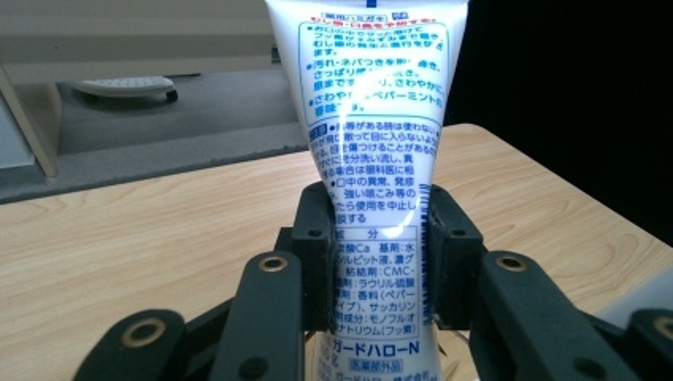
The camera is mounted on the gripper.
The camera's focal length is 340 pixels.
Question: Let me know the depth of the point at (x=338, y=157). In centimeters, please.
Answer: I'd estimate 8.6 centimeters.

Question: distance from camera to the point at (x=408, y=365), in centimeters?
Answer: Approximately 8.2 centimeters.

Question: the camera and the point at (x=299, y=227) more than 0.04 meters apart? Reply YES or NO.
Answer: YES

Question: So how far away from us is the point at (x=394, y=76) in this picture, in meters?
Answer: Estimated at 0.087 meters.

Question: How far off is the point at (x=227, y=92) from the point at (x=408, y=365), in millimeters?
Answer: 1762 millimeters

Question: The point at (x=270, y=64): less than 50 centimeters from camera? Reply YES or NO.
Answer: NO

